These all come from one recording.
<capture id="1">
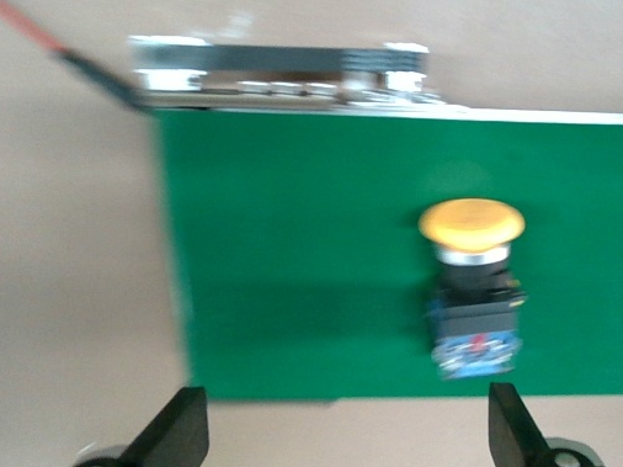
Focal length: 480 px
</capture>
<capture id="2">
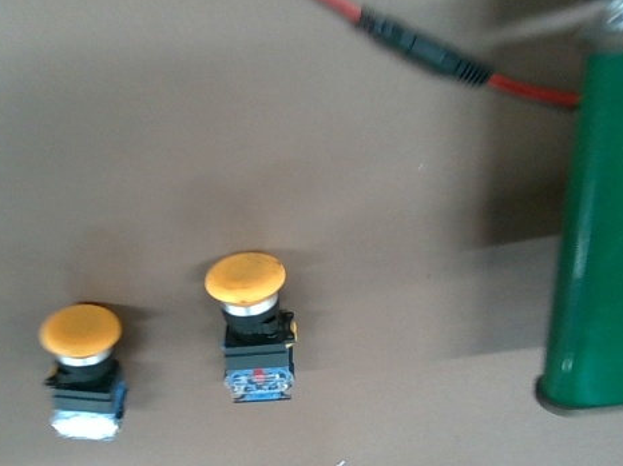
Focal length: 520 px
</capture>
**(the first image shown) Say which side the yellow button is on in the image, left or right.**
right

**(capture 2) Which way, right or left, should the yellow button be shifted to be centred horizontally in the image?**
right

